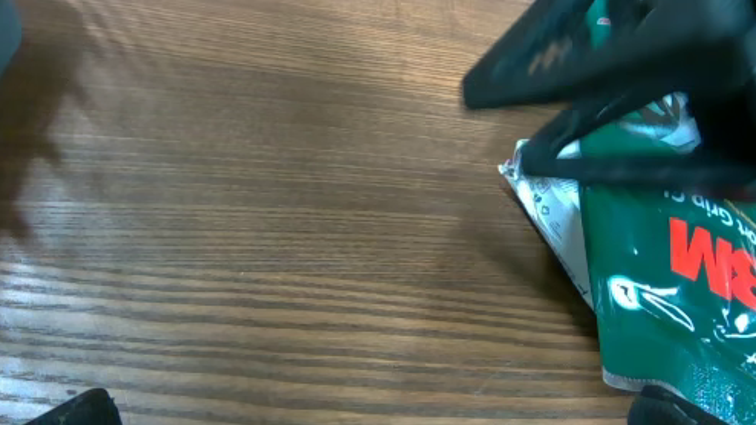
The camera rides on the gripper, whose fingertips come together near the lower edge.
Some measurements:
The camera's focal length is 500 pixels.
the teal packet near [684, 274] camera depth: 20.8 cm
the teal packet near [684, 274] left/right of gripper: Right
